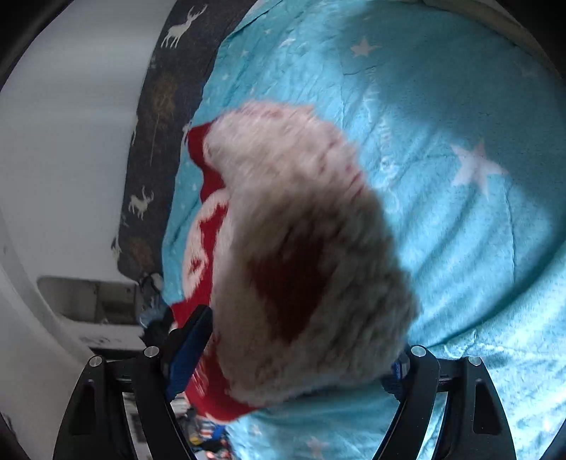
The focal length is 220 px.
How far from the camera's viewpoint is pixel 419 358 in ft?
0.21

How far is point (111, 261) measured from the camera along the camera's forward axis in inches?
53.71

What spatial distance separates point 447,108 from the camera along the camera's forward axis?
7.9 centimetres

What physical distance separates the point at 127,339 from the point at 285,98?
3443 mm

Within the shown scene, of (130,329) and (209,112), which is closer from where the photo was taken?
(209,112)

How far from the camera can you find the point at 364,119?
126mm

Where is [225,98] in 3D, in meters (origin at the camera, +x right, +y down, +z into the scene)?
(-0.182, -0.455, 0.532)

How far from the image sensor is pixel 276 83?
0.25m

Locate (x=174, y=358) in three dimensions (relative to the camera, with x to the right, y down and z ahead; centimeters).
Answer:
(-4.3, 4.3, 6.9)

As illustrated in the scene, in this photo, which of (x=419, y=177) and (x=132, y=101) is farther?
(x=132, y=101)

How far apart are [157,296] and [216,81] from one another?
3.986 ft

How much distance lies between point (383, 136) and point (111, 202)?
1.56 m

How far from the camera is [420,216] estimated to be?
0.09 metres

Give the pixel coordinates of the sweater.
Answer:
[304, 255]

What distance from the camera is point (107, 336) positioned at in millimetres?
2122

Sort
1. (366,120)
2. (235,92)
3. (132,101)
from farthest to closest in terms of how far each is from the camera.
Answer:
(132,101)
(235,92)
(366,120)

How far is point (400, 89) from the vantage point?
10.4 centimetres

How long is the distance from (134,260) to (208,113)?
1147mm
